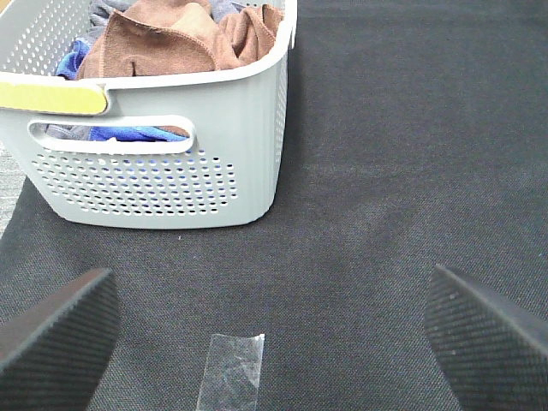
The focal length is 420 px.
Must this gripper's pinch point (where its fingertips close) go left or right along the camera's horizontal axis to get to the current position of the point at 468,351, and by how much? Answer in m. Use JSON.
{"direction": "right", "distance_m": 0.046}

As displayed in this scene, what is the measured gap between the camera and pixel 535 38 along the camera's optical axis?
0.62 metres

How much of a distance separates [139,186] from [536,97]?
0.50m

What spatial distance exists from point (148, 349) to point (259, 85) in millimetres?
234

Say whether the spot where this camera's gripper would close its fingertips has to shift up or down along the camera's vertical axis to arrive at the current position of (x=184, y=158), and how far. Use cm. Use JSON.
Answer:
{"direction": "up", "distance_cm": 5.4}

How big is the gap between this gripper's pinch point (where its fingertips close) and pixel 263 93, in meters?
0.20

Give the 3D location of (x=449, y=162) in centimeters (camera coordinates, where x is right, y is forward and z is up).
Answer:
(19.8, 47.6, 2.8)

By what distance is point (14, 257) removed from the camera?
0.41 m

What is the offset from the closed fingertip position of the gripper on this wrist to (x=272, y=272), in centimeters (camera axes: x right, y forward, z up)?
(0.0, 27.4, -4.9)

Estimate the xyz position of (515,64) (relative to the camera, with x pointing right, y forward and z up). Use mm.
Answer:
(334, 586, 168)

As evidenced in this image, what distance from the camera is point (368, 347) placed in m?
0.35

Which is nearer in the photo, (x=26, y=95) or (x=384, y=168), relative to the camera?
(x=26, y=95)

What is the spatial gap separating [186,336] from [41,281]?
152 mm

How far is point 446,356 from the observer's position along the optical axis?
0.11m

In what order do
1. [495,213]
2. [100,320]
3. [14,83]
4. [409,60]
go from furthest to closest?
[409,60] → [495,213] → [14,83] → [100,320]

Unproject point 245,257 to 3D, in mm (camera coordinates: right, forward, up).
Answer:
(-26, 406, -68)

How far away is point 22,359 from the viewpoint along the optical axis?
0.251 ft

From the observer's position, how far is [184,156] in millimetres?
332

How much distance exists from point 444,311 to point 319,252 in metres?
0.30

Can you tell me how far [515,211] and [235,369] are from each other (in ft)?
1.03

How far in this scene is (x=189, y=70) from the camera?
454 millimetres

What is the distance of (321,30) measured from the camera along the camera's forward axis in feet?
2.16

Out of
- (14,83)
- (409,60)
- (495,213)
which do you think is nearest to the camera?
(14,83)

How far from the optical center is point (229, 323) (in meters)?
0.37

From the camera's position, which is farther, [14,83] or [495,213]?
[495,213]

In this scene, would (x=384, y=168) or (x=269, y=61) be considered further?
(x=384, y=168)

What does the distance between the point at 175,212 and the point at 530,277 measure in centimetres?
32.8
